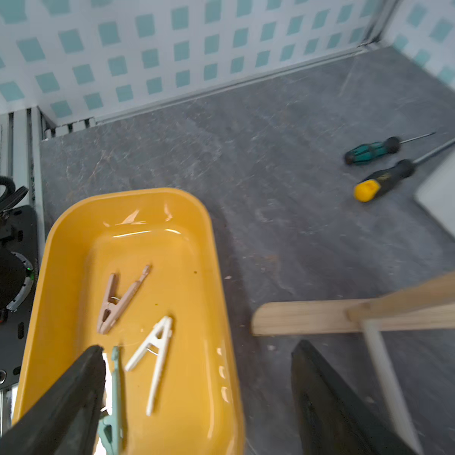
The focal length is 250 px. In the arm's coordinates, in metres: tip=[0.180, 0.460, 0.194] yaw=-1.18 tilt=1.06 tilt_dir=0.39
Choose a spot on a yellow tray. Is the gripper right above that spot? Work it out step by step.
Yellow tray: at (118, 231)
Going straight down, the gripper lands at: (197, 389)
Error right in the picture ≈ -0.097 m
Error up in the picture ≈ 0.153 m
Picture right, in the arm's axes = (cos(yaw), sin(yaw)) = (cos(-1.18), sin(-1.18)) = (0.381, -0.925)
Picture up, in the arm's axes = (-sin(yaw), cos(yaw)) = (0.925, 0.381)
Move = error right × picture right + error up × picture up = -0.097 × (0.381, -0.925) + 0.153 × (0.925, 0.381) = (0.105, 0.148) m
Goal = tip + move = (0.180, 0.460) + (0.105, 0.148) = (0.285, 0.608) m
Distance to move = √(0.105² + 0.148²) = 0.181 m
Lined up (within 0.02 m)? 0.181 ≥ 0.02, so no
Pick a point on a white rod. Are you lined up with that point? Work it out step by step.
White rod: at (403, 425)
Going straight down, the gripper lands at: (197, 389)
Error right in the picture ≈ 0.173 m
Error up in the picture ≈ -0.024 m
Picture right, in the arm's axes = (cos(yaw), sin(yaw)) = (cos(-1.18), sin(-1.18)) = (0.381, -0.925)
Picture up, in the arm's axes = (-sin(yaw), cos(yaw)) = (0.925, 0.381)
Move = error right × picture right + error up × picture up = 0.173 × (0.381, -0.925) + (-0.024) × (0.925, 0.381) = (0.044, -0.169) m
Goal = tip + move = (0.180, 0.460) + (0.044, -0.169) = (0.224, 0.291) m
Distance to move = √(0.044² + (-0.169)²) = 0.175 m
Lined up (within 0.02 m)? 0.175 ≥ 0.02, so no
